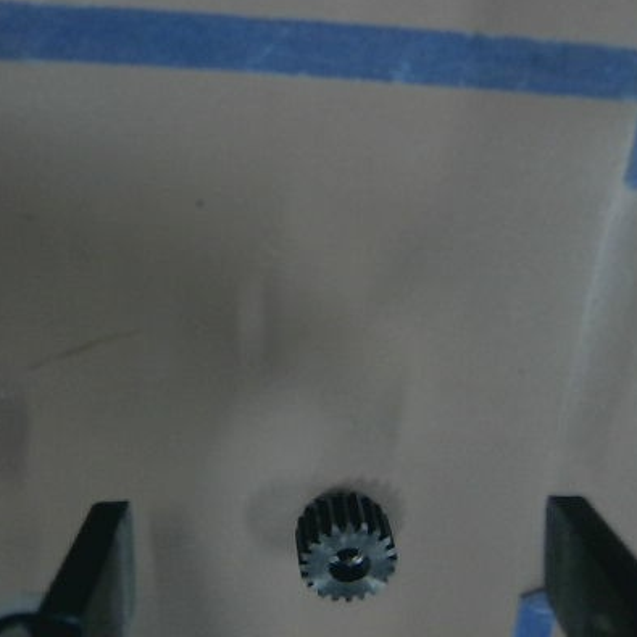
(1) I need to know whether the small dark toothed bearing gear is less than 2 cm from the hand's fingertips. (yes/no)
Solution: yes
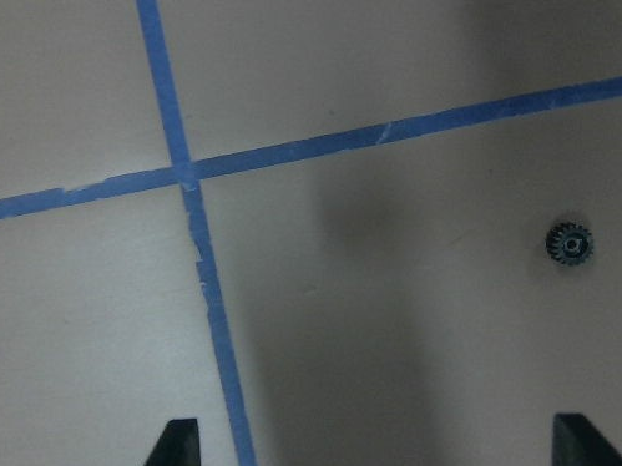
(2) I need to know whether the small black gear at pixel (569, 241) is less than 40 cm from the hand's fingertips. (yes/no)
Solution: yes
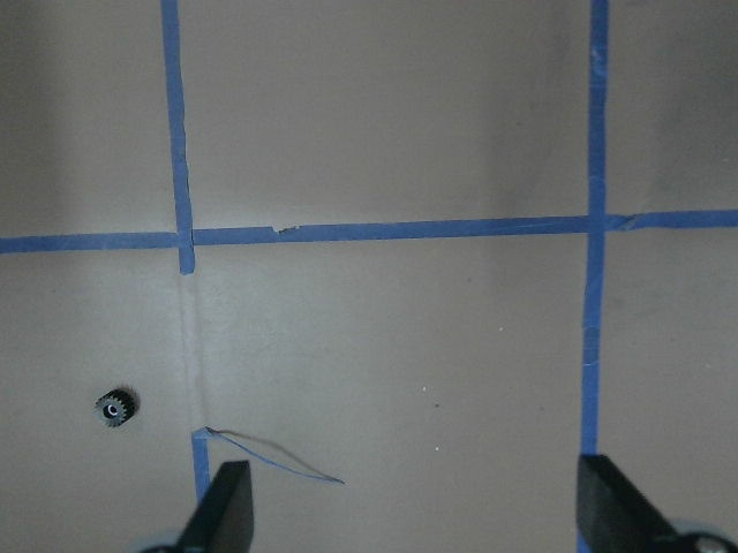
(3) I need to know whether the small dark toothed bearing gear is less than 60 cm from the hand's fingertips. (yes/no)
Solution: yes
